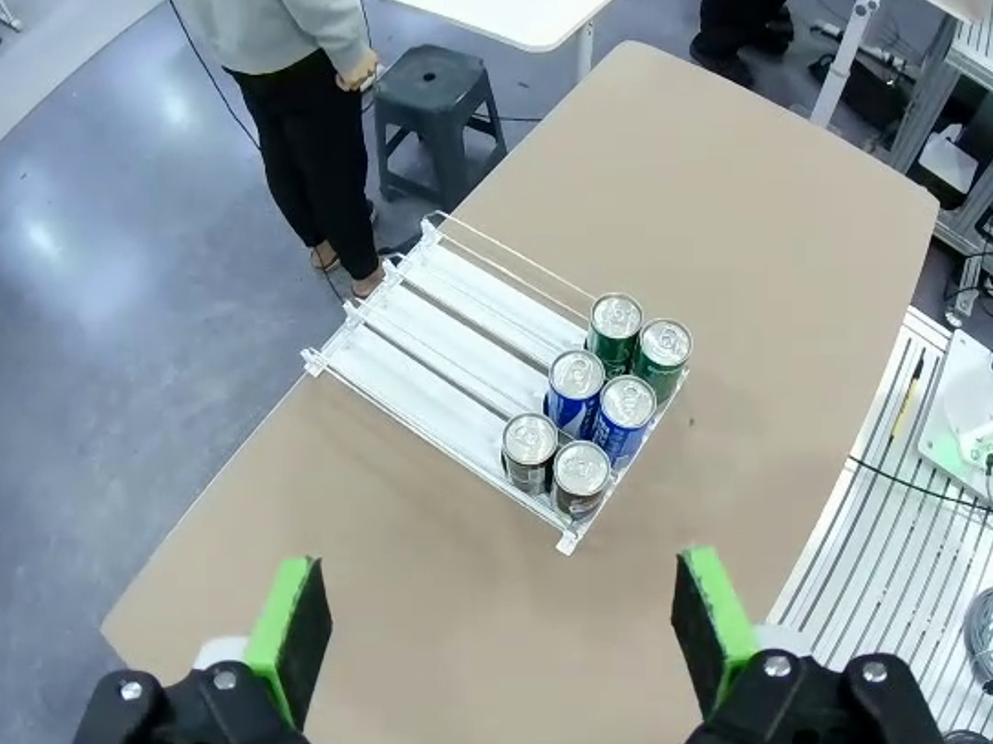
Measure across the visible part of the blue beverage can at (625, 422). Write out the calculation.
True span ≈ 4.3 cm
Edge pixels: (601, 411), (644, 431)
Apparent span = √((644 - 601)² + (431 - 411)²) = 47 px
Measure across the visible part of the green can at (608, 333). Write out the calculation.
True span ≈ 4.6 cm
Edge pixels: (589, 329), (635, 340)
Apparent span = √((635 - 589)² + (340 - 329)²) = 47 px
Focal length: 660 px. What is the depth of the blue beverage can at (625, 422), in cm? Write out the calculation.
Depth = focal length × true span / apparent span = 660 × 4.3 / 47 = 60.4 cm
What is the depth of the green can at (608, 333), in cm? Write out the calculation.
Depth = focal length × true span / apparent span = 660 × 4.6 / 47 = 64.6 cm
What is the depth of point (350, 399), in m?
0.755
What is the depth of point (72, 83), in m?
2.500
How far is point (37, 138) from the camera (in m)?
2.338
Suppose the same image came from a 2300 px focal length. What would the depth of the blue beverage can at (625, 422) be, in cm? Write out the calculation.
Depth = focal length × true span / apparent span = 2300 × 4.3 / 47 = 210.4 cm
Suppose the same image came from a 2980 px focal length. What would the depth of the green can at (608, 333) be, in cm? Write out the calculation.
Depth = focal length × true span / apparent span = 2980 × 4.6 / 47 = 291.7 cm
